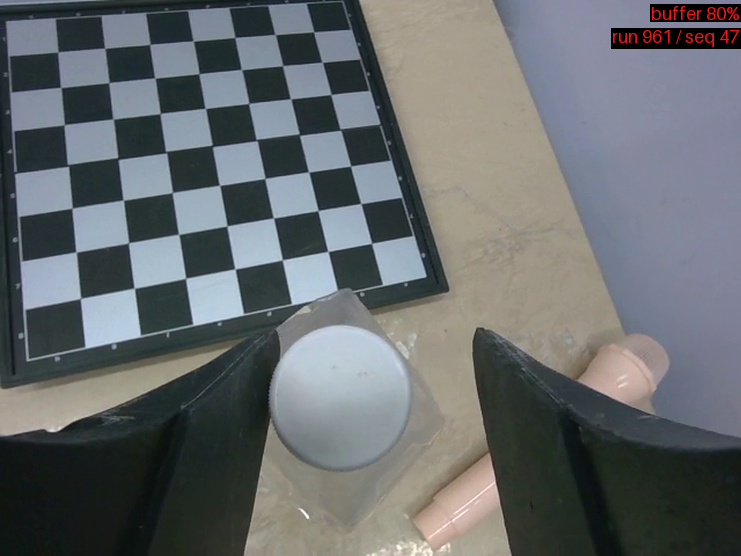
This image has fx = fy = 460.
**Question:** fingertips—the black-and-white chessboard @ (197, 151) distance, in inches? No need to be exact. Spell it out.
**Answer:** Eleven inches.

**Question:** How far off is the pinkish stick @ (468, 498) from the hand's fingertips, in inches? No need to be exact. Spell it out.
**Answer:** Eight inches.

